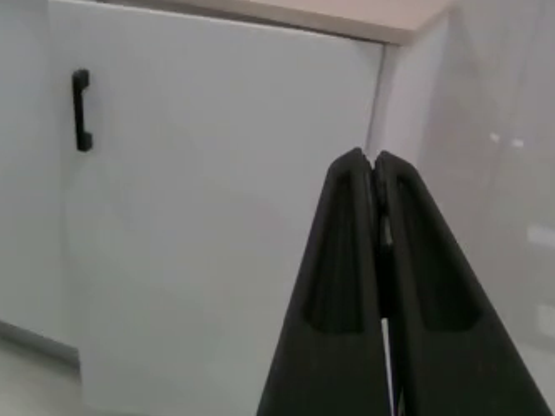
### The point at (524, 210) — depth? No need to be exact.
123 cm

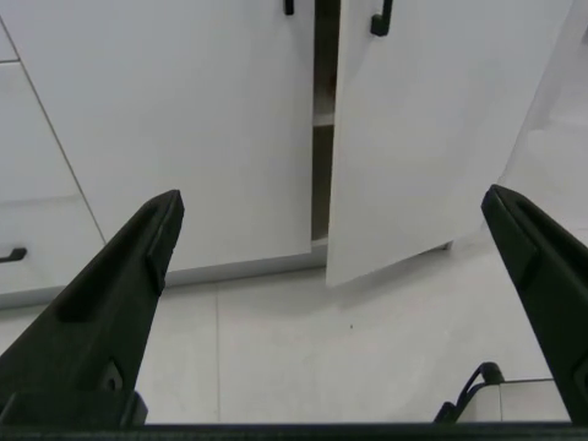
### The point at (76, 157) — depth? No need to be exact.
61 cm

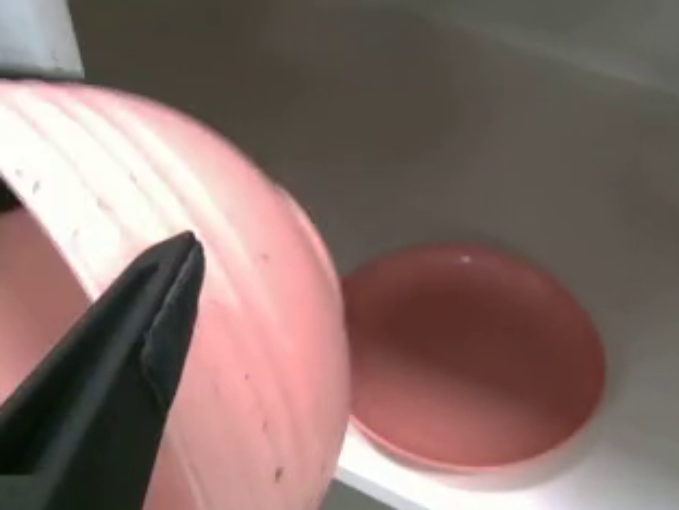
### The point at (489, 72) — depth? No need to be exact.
55 cm

